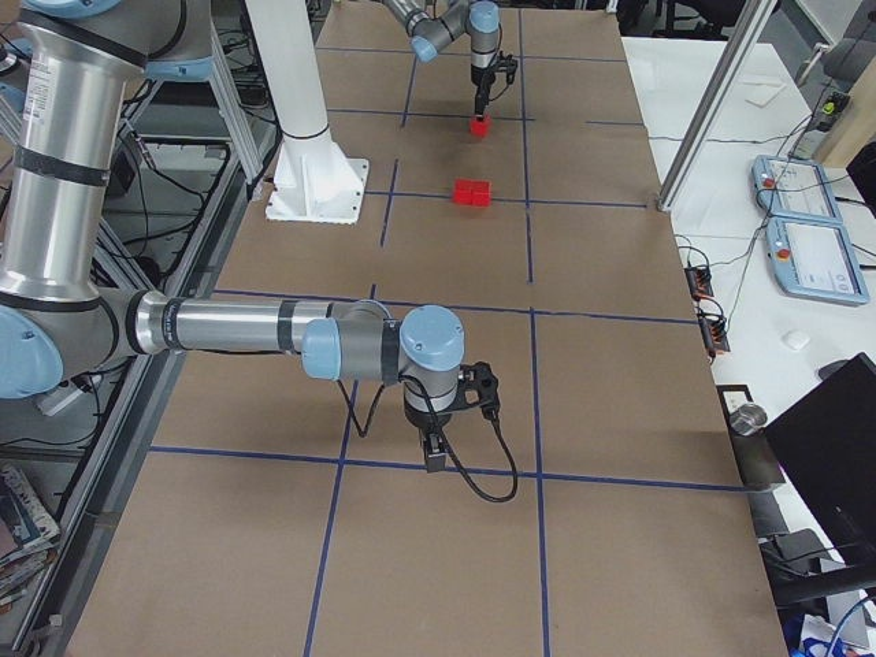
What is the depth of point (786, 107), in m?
1.94
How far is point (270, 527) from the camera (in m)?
0.95
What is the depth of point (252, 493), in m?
0.99
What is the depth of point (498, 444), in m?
1.05
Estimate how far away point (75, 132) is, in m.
0.55
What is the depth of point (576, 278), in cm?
130.5
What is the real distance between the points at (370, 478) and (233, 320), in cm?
45.4
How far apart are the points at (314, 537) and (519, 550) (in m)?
0.38
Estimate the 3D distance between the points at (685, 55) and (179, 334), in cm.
234.1
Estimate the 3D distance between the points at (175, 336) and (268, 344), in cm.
13.1
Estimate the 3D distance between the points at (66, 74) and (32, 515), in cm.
161.6
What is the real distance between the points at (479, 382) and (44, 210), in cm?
56.3
